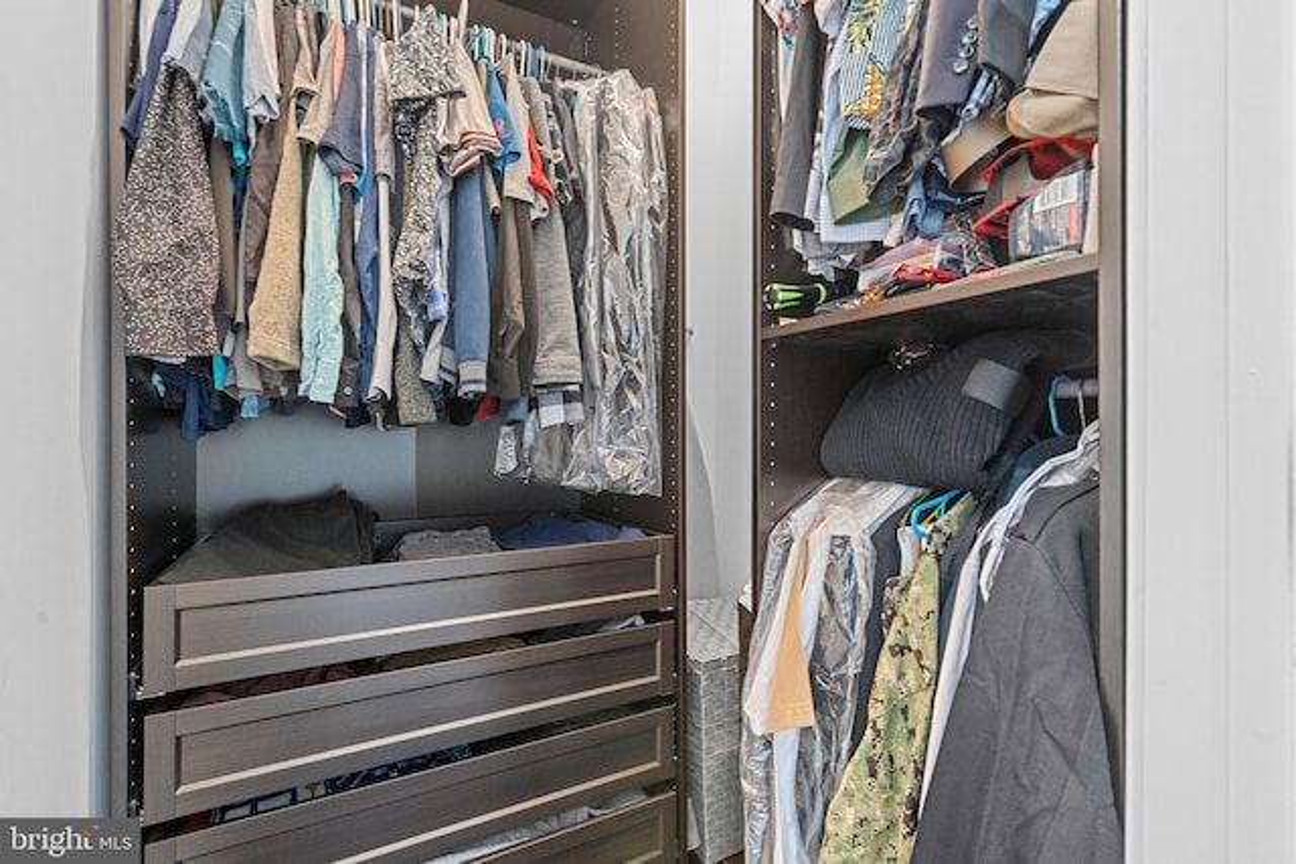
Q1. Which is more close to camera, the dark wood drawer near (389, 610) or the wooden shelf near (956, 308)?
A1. wooden shelf

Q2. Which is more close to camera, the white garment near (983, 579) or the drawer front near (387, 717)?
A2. white garment

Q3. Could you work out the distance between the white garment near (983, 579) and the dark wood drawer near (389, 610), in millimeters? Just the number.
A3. 968

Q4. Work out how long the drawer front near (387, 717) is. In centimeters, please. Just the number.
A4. 94.6

